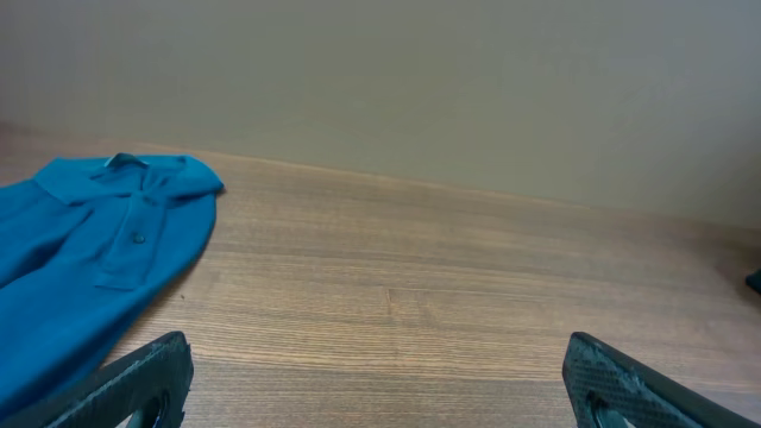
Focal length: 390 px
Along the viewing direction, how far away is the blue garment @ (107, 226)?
The camera is 14 inches from the blue garment @ (107, 226).
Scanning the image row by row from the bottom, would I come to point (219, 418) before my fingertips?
Yes.
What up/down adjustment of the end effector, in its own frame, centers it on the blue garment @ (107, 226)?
The up/down offset of the blue garment @ (107, 226) from the tool axis, in gripper coordinates, is 4 inches down.
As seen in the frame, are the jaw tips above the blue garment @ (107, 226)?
No.
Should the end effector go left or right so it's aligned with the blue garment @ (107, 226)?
For the blue garment @ (107, 226), it's left.
